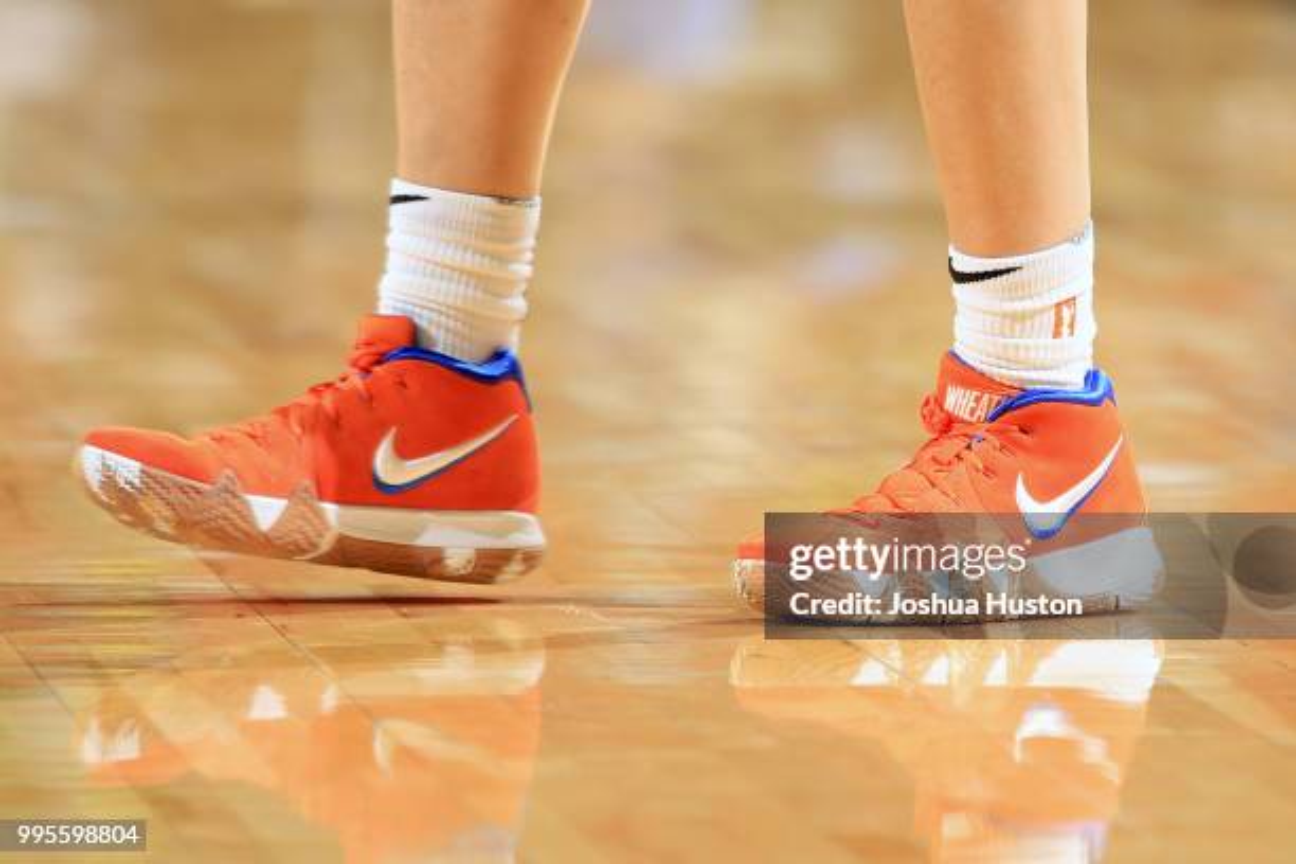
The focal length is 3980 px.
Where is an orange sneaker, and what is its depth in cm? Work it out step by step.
Location: (348, 469)
Edge pixels: (85, 481), (534, 456)
Size in the image = √((534 - 85)² + (481 - 456)²) = 450 px
Real size ≈ 27.3 cm
Depth = focal length · real size / size in the image = 3980 · 27.3 / 450 = 241.5 cm
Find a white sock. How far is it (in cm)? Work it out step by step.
Location: (458, 267)
Edge pixels: (439, 189), (483, 358)
Size in the image = √((483 - 439)² + (358 - 189)²) = 175 px
Real size ≈ 10.8 cm
Depth = focal length · real size / size in the image = 3980 · 10.8 / 175 = 245.6 cm
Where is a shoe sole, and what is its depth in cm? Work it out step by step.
Location: (312, 526)
Edge pixels: (83, 483), (536, 560)
Size in the image = √((536 - 83)² + (560 - 483)²) = 459 px
Real size ≈ 27.6 cm
Depth = focal length · real size / size in the image = 3980 · 27.6 / 459 = 239.3 cm
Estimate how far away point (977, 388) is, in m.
2.371
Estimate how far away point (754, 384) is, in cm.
309.5
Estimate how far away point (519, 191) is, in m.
2.441
